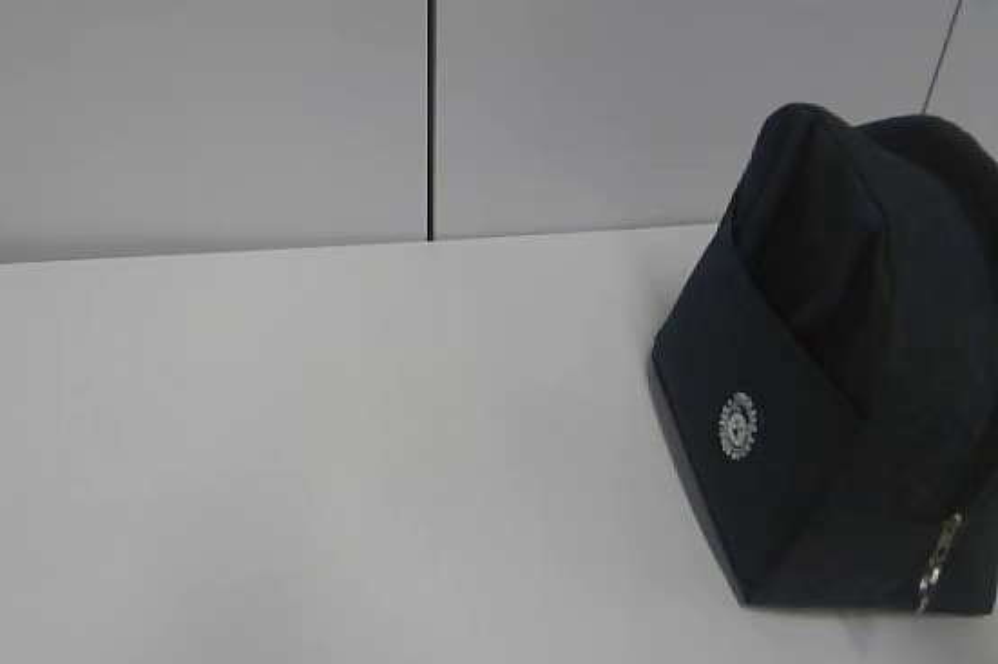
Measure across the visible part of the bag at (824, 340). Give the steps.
Physical span ≈ 23.3 cm
Edge pixels: (824, 109), (824, 610)
Span in the image = 610 - 109 = 501 px
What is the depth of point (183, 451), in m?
0.524
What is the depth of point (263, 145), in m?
0.660
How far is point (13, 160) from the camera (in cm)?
64.7
